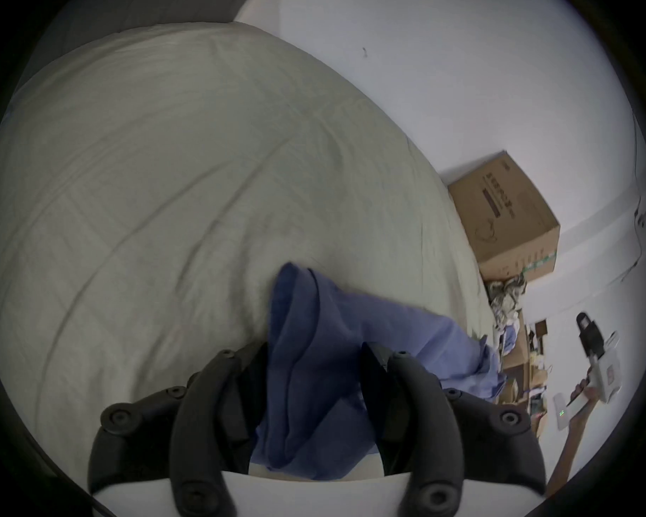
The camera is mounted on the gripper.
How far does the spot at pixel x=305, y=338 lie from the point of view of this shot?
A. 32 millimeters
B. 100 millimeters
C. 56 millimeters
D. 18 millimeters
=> B
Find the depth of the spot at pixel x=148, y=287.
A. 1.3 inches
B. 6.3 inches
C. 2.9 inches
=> C
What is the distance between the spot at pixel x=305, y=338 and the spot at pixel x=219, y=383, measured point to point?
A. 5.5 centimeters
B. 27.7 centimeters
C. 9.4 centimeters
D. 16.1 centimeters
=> A
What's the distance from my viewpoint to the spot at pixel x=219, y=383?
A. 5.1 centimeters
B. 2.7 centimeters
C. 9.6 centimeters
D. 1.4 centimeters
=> A
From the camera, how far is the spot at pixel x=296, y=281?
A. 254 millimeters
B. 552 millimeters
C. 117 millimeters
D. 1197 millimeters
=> C
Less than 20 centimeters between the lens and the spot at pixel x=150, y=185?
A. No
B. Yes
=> B
